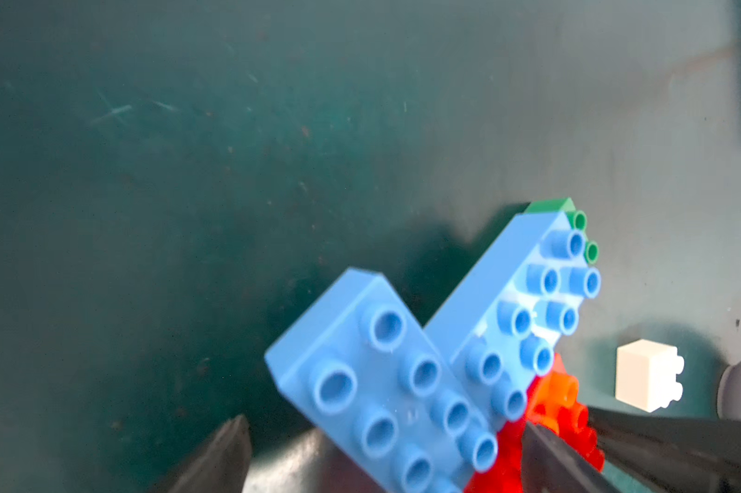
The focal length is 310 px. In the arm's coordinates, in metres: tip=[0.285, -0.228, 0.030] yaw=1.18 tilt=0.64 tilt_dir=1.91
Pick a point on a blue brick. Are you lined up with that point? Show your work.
Blue brick: pixel (357, 365)
Going straight down, the gripper lands at: (386, 444)
Error right in the picture ≈ -0.016 m
Error up in the picture ≈ 0.031 m
Picture right, in the arm's axes = (cos(yaw), sin(yaw)) = (cos(1.18), sin(1.18)) = (0.381, 0.925)
Picture up, in the arm's axes = (-sin(yaw), cos(yaw)) = (-0.925, 0.381)
Move = error right × picture right + error up × picture up = -0.016 × (0.381, 0.925) + 0.031 × (-0.925, 0.381) = (-0.035, -0.003) m
New position = tip + move = (0.285, -0.228) + (-0.035, -0.003) = (0.250, -0.231) m
Distance to move = √((-0.035)² + (-0.003)²) = 0.035 m
Lined up (within 0.02 m)? 0.035 ≥ 0.02, so no
